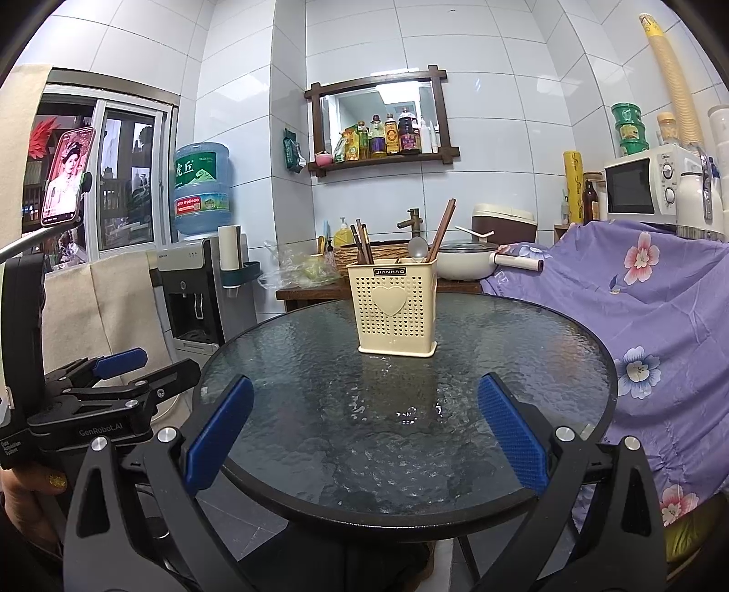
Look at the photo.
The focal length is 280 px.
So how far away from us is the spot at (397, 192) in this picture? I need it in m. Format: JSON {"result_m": 1.351}
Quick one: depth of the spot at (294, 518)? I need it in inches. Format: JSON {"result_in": 7.0}
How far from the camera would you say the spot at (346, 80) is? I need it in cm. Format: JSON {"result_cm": 124.5}
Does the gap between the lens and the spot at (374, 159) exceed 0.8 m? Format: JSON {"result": true}
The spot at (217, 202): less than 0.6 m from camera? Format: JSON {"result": false}
